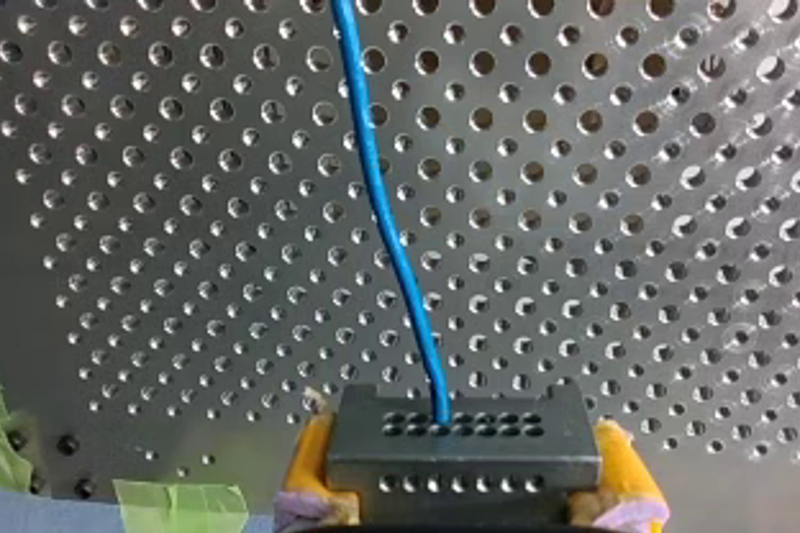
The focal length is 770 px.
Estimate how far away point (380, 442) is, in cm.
11.6
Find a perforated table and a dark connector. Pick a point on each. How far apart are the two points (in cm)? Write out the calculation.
Perforated table: pixel (739, 257), depth ≈ 30.3 cm
Dark connector: pixel (457, 444), depth ≈ 11.6 cm
Difference across the image ≈ 12.0 cm
Depth difference = 30.3 - 11.6 = 18.7 cm
Straight-line distance = √(difference across the image² + depth difference²) = √(12.0² + 18.7²) = 22.2 cm
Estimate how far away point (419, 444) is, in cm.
11.5
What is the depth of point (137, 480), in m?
0.406
